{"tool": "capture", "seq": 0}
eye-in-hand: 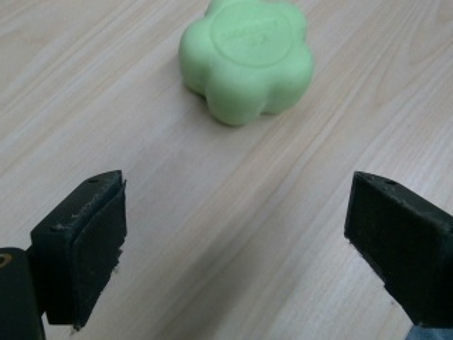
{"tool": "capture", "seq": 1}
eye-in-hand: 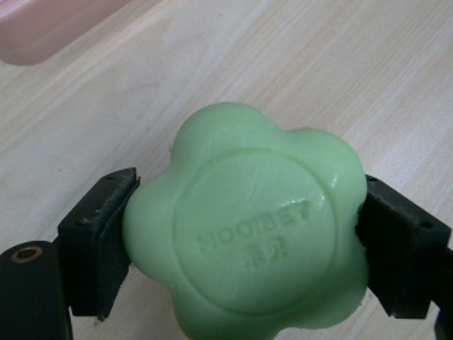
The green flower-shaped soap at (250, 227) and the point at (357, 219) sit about 3.0 cm from each other.
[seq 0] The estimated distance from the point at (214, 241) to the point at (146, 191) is 4.1 cm.
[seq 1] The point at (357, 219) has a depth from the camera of 8.2 cm.
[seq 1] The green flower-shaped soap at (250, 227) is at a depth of 7.3 cm.
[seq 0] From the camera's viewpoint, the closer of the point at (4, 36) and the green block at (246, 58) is the green block at (246, 58).
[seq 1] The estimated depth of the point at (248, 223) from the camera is 7.3 cm.
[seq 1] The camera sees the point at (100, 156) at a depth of 14.9 cm.
